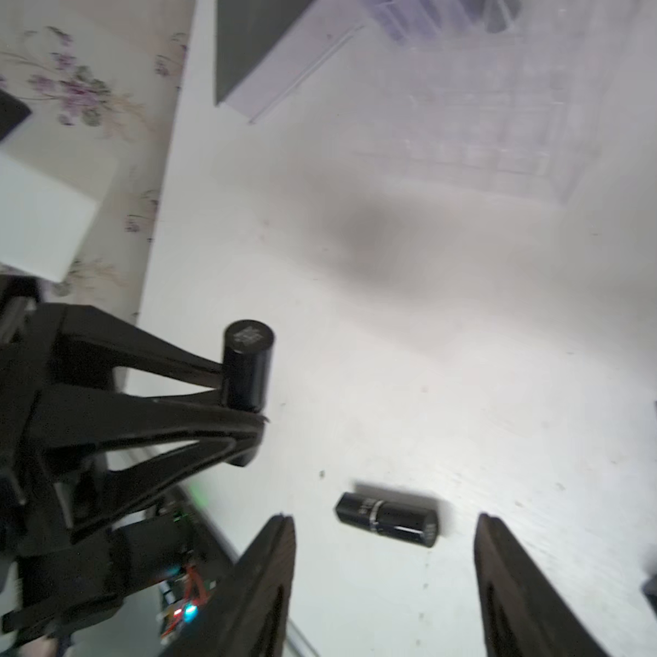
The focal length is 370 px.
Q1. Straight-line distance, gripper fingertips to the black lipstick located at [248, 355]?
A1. 8.2 cm.

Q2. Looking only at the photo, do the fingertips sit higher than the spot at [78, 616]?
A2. Yes.

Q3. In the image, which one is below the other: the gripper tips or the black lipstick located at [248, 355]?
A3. The gripper tips.

